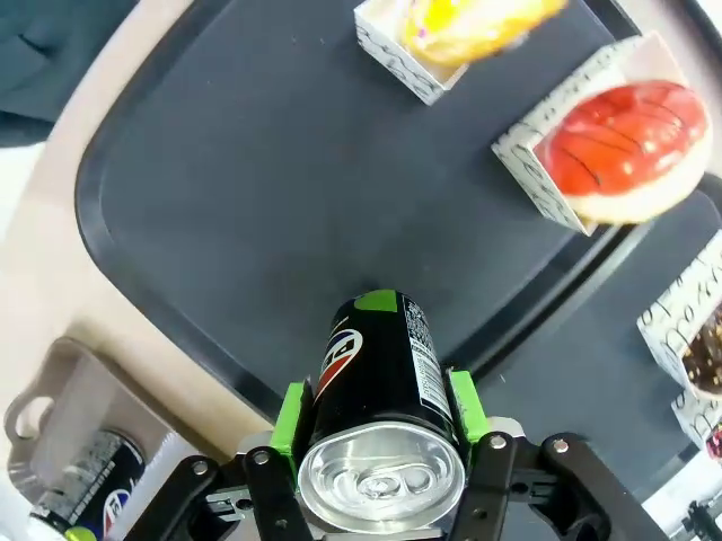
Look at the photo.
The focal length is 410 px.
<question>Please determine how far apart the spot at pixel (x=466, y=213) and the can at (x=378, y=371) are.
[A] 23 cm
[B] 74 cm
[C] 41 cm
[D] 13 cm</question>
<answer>D</answer>
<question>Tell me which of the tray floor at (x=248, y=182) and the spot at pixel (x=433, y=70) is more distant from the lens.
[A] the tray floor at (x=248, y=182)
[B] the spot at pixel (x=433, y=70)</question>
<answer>A</answer>
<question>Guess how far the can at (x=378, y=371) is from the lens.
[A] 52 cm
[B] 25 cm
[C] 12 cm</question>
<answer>C</answer>
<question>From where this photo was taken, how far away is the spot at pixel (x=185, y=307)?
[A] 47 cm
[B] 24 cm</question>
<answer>B</answer>
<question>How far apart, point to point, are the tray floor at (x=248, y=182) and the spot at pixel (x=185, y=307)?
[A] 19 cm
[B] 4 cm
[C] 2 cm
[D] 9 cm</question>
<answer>D</answer>
